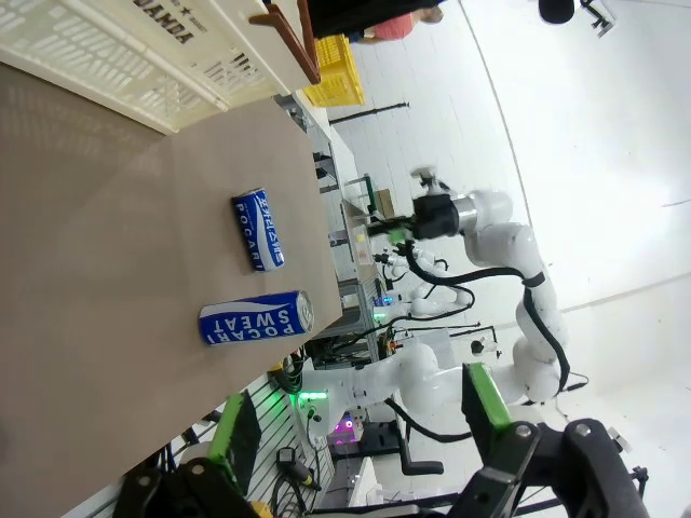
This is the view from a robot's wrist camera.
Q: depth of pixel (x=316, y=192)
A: 1204 mm
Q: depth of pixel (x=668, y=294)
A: 3448 mm
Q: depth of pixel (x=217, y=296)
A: 510 mm
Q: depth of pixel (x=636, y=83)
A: 3361 mm
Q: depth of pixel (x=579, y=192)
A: 3760 mm
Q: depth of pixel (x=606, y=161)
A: 3620 mm
